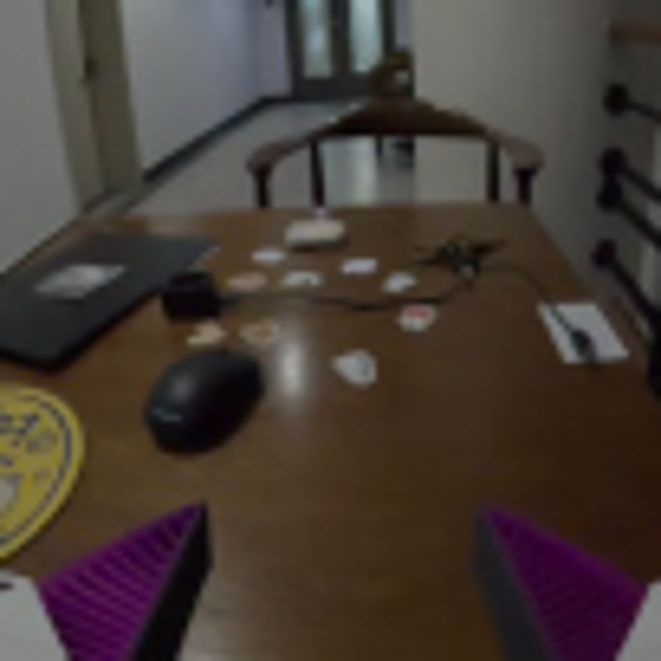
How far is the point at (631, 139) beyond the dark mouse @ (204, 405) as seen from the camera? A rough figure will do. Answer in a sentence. The range offset of the point at (631, 139) beyond the dark mouse @ (204, 405) is 110cm.
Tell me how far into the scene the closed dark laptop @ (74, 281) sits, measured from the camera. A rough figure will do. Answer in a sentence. In camera coordinates, the closed dark laptop @ (74, 281) has a depth of 61cm.
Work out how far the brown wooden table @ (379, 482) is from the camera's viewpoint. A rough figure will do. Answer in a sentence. By my estimate, the brown wooden table @ (379, 482) is 34cm from the camera.
